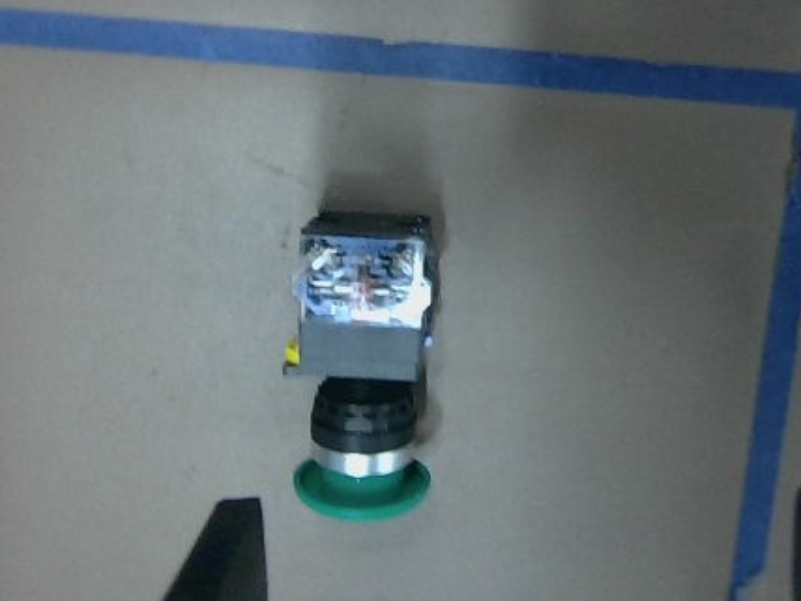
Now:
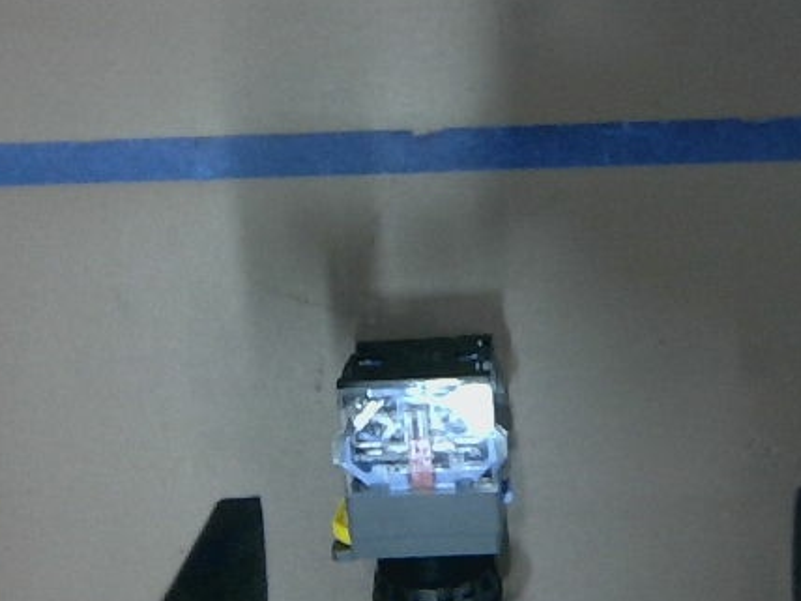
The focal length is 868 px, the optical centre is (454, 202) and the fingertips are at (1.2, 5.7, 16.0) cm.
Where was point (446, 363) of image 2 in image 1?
[390, 227]
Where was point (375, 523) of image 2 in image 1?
[320, 346]
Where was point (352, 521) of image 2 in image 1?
[302, 344]
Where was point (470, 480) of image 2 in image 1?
[400, 318]
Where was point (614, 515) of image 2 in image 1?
[513, 375]
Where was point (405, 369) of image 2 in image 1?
[356, 228]
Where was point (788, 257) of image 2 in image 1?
[673, 177]
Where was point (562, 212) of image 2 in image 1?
[497, 121]
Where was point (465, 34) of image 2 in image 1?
out of view
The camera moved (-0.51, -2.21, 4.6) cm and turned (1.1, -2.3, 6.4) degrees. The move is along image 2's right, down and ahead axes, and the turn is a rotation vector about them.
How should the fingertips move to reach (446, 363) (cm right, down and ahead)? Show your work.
Same point in image 1: (390, 227)
Lens distortion: small
Without the rotation = (390, 227) rotated by (-1.1, 2.3, -6.4) degrees = (429, 249)
Parallax in y = 249 - 363 = -114 px
Pixels from centre = 249 - 202 = 47 px
Depth = (focal length × move down - pixels from centre × move ahead) / parallax = (868 × (-2.21) - 47 × 4.6) / (-114) = (-1918.28 - 216.2) / (-114) = -2134.48 / (-114) = 18.7 cm
Right of the camera = (x - centre x) × depth / focal length = (446 - 454) × 18.7 / 868 = -0.2 cm
Down from the camera = (y - centre y) × depth / focal length = (363 - 202) × 18.7 / 868 = 3.5 cm
Offset = (right, down, depth) - fingertips = (-0.2, 3.5, 18.7) - (1.2, 5.7, 16.0) = (-1.4, -2.2, 2.7) cm
Would closing now pinch that exact spot? no
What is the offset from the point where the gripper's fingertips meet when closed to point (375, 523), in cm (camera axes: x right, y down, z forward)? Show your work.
Same point in image 1: (320, 346)
Lens distortion: small
Without the rotation = (320, 346) rotated by (-1.1, 2.3, -6.4) degrees = (373, 374)
Parallax in y = 374 - 523 = -149 px
Pixels from centre = 374 - 202 = 172 px
Depth = (focal length × move down - pixels from centre × move ahead) / parallax = (868 × (-2.21) - 172 × 4.6) / (-149) = (-1918.28 - 791.2) / (-149) = -2709.48 / (-149) = 18.2 cm
Right of the camera = (x - centre x) × depth / focal length = (375 - 454) × 18.2 / 868 = -1.7 cm
Down from the camera = (y - centre y) × depth / focal length = (523 - 202) × 18.2 / 868 = 6.7 cm
Offset = (right, down, depth) - fingertips = (-1.7, 6.7, 18.2) - (1.2, 5.7, 16.0) = (-2.9, 1.0, 2.2) cm
Would closing now pinch that exact spot? no
